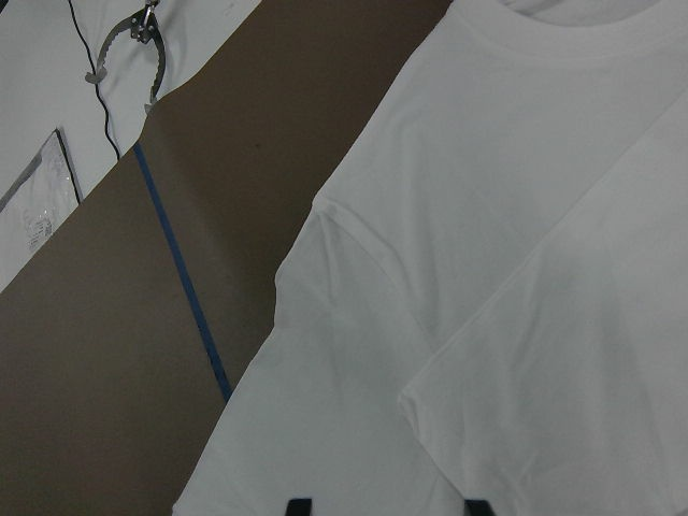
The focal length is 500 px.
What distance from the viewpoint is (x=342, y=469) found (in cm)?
32.6

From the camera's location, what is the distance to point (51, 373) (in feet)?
1.694

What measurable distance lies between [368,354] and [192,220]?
0.687ft

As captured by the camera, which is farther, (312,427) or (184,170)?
(184,170)

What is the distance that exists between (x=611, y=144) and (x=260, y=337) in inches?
10.48

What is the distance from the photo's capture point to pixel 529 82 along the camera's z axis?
301 millimetres

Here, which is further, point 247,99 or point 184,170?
point 184,170

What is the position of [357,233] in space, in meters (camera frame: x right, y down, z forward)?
(0.008, -0.016, 0.348)

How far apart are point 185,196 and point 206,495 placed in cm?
25.0

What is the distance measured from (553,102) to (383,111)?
0.114 meters

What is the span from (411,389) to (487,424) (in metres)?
0.050

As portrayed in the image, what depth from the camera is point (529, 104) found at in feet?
0.981

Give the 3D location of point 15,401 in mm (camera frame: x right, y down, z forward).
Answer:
(-363, 160, 545)

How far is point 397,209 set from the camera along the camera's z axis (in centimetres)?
33.5

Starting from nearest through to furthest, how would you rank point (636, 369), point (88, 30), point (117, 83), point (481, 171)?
point (636, 369) < point (481, 171) < point (117, 83) < point (88, 30)

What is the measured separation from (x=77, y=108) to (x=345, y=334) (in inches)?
25.81

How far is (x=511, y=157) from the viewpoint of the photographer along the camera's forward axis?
0.984 ft

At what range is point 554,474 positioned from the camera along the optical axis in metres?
0.261

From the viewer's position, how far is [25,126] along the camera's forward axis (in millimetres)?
847

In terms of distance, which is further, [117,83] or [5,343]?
[117,83]

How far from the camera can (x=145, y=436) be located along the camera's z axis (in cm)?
42.8

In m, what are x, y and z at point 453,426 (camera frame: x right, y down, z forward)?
(0.063, 0.100, 0.292)

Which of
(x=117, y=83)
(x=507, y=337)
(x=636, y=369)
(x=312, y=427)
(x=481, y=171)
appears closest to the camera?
(x=636, y=369)
